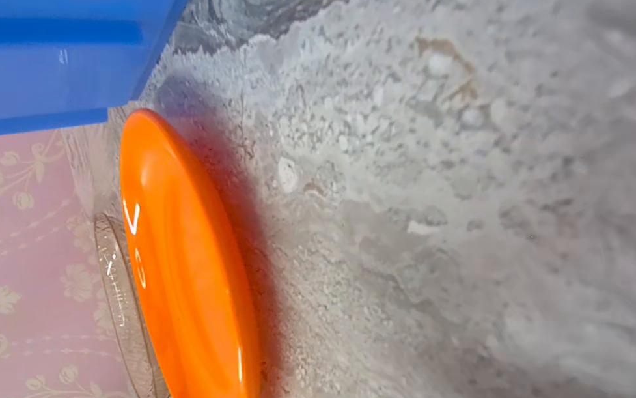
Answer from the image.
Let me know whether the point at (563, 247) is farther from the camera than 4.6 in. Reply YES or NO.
NO

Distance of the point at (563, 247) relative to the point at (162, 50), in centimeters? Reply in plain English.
In the real scene, the point at (162, 50) and the point at (563, 247) are separated by 18.7 cm, point to point.

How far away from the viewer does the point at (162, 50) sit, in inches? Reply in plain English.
The range from the camera to the point at (162, 50) is 8.0 in.

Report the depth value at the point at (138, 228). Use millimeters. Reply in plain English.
Measured from the camera, the point at (138, 228) is 240 mm away.

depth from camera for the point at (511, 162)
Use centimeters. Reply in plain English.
The distance between the lens and the point at (511, 162) is 7.0 cm.

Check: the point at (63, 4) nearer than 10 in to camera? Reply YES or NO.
YES

